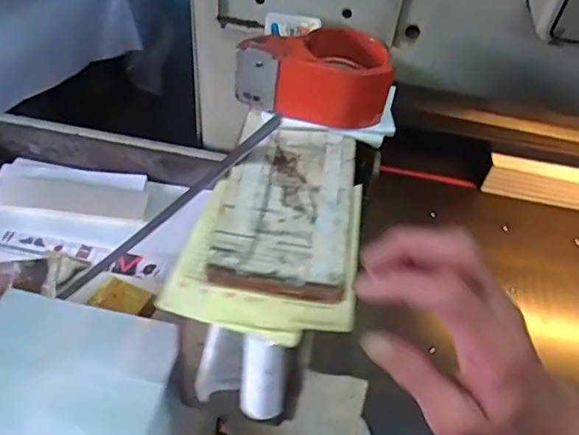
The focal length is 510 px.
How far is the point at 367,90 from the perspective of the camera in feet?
1.499

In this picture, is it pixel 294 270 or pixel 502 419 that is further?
pixel 294 270

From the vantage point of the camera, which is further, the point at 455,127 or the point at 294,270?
the point at 455,127

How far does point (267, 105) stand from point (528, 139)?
501 millimetres

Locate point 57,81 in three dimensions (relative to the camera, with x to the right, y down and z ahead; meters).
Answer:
(-0.422, -0.247, 0.933)

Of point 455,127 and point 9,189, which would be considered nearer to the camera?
point 9,189

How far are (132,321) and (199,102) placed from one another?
1.201 ft

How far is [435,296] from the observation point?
255 millimetres

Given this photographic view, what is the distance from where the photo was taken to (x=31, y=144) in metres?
0.794

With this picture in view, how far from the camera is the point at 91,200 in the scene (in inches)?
29.92

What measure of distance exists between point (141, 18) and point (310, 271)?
971mm

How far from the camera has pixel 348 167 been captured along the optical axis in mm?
454

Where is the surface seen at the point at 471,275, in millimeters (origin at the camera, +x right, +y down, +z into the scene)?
(94, 30, 267)

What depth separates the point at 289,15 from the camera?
0.572m

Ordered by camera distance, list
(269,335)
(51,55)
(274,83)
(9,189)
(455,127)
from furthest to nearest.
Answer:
(51,55)
(455,127)
(9,189)
(274,83)
(269,335)

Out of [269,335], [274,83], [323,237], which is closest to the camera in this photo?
[269,335]

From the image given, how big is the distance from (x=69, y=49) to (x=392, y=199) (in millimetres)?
638

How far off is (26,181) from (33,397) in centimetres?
42.7

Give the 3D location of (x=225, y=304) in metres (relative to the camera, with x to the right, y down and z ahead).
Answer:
(-0.047, 0.064, 0.378)

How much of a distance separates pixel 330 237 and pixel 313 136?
120mm

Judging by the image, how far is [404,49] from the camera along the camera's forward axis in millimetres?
598

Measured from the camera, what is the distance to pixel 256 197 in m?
0.421

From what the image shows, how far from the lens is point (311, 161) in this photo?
455 millimetres
